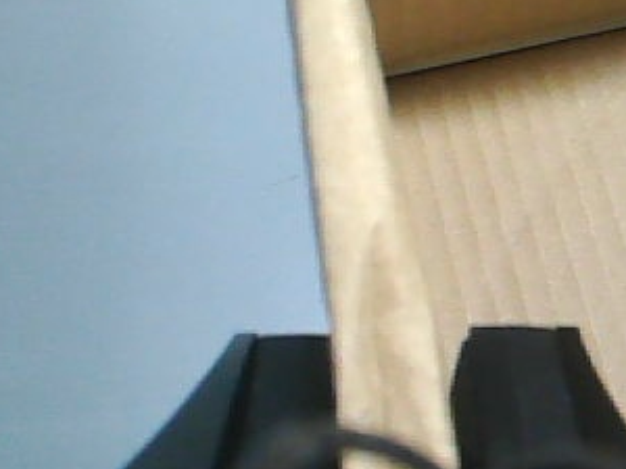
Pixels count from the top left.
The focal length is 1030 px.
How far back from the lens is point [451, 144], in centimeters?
I'd say 31.7 centimeters.
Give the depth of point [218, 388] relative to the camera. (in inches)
Roughly 3.9 inches.
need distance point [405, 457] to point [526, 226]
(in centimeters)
22.3 centimeters or so.
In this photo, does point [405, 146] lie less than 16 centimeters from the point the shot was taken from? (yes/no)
No
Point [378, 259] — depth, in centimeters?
Looks like 9.7 centimeters.
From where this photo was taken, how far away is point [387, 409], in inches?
I'd estimate 3.6 inches.
